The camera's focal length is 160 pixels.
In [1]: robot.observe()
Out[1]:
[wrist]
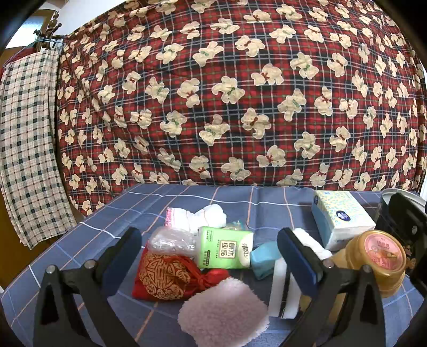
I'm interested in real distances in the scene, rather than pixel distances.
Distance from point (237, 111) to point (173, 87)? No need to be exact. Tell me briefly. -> ~17 cm
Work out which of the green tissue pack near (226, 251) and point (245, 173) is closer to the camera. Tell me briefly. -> the green tissue pack near (226, 251)
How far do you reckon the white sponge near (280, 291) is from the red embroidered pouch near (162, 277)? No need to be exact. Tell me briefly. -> approx 12 cm
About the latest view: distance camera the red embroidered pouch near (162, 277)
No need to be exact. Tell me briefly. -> Looks like 15 cm.
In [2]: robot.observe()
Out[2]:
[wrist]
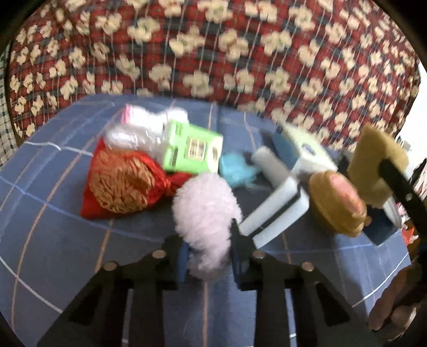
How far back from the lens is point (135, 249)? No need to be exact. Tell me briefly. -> Roughly 12 cm.
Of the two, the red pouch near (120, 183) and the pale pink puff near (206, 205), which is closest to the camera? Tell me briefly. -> Going with the pale pink puff.
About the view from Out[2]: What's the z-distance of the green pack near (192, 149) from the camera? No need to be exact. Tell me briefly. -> Roughly 16 cm from the viewpoint.
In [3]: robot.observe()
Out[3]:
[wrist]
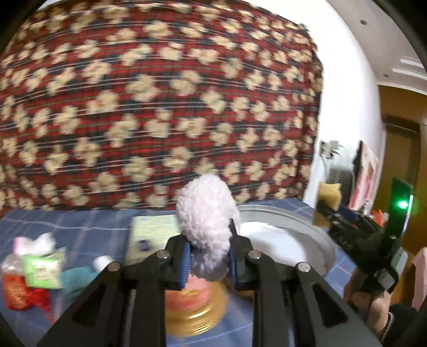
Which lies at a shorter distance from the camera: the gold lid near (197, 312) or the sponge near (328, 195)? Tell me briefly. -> the gold lid
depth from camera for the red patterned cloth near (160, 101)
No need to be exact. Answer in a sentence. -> It's 35 cm away.
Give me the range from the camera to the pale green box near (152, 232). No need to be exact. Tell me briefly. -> Looks like 27 cm.
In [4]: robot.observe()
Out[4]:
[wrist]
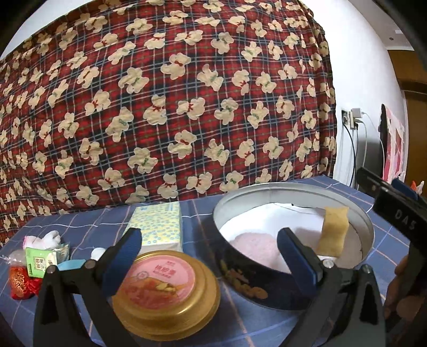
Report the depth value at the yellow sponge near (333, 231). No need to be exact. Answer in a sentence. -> The camera is 17 cm from the yellow sponge near (333, 231).
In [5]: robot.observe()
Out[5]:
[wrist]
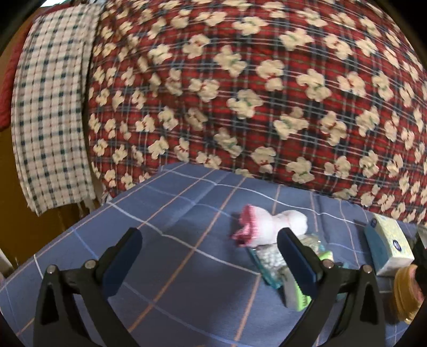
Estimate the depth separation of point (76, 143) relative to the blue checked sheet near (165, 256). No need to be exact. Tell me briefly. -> 32 cm farther.
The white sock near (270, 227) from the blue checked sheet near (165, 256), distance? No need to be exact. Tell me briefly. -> 13 cm
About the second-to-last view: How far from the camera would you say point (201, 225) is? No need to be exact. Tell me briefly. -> Estimated at 32 cm.
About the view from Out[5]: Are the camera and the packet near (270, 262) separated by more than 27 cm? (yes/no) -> No
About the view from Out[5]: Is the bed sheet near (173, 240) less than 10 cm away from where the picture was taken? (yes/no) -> No
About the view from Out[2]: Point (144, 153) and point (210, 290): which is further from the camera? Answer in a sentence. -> I'd go with point (144, 153).
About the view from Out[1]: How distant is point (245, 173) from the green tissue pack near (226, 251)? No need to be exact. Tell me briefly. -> Close to 27 cm.
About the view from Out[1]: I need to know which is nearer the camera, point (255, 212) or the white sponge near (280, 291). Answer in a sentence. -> That would be the white sponge near (280, 291).
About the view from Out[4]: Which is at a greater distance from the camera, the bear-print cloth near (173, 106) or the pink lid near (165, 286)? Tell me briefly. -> The bear-print cloth, by depth.
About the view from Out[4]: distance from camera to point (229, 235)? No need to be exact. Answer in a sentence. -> The depth is 28 cm.
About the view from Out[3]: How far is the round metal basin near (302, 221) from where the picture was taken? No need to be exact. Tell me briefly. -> Looks like 36 cm.
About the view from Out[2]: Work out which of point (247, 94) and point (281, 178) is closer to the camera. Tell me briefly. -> Going with point (281, 178).
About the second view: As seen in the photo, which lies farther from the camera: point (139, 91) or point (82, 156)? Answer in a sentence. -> It would be point (139, 91).
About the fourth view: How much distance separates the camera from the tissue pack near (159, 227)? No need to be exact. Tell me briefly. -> 23 cm from the camera.
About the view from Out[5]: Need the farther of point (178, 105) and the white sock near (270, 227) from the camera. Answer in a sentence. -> Point (178, 105) is further.
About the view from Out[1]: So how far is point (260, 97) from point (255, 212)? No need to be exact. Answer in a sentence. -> I'd say 26 cm.
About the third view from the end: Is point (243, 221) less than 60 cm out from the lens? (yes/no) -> Yes
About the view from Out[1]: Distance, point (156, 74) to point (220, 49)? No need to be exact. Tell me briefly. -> Estimated: 18 cm.
